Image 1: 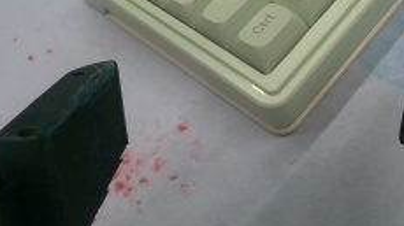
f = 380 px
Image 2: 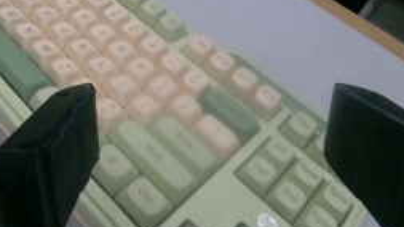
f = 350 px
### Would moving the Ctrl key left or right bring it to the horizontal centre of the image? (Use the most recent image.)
right

